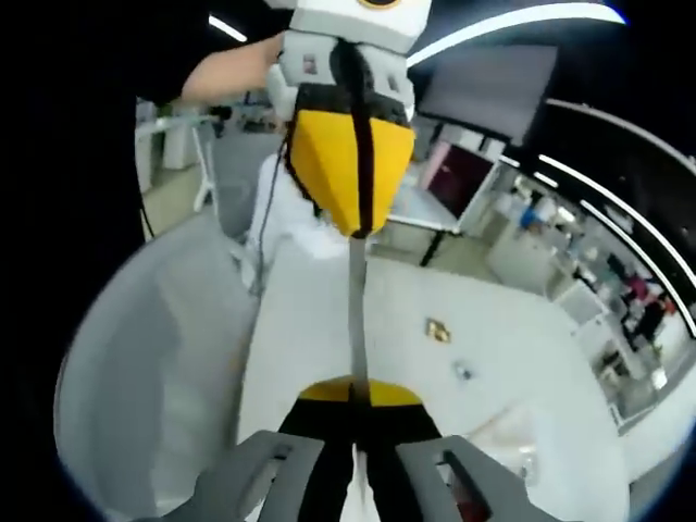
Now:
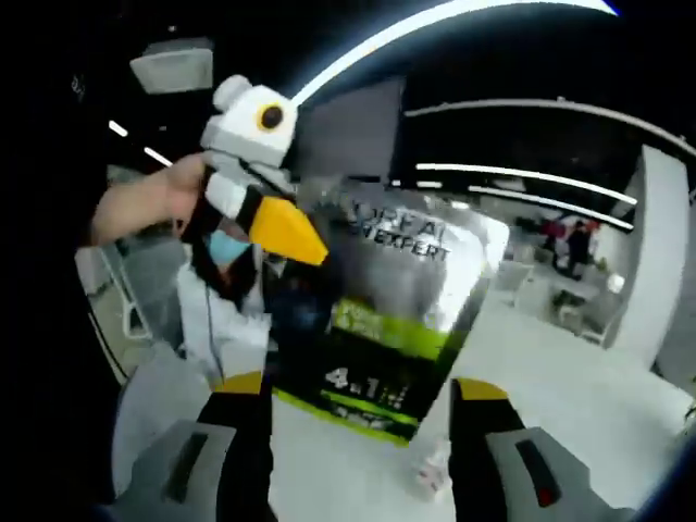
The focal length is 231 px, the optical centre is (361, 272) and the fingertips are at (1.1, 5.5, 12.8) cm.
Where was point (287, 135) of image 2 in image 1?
[415, 20]
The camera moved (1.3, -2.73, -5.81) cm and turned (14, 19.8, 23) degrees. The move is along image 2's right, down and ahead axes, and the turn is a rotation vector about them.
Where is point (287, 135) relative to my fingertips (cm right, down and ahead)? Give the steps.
In image 1: (415, 20)
Lens distortion: too large to triangulate
Depth by eye ≈ 16.9 cm
Right of the camera ≈ -6.5 cm
Down from the camera ≈ -12.0 cm
From the fingertips = (right, down, depth) - fingertips = (-6.5, -12.0, 16.9) - (1.1, 5.5, 12.8) = (-7.6, -17.5, 4.1) cm
Between the fingers? no
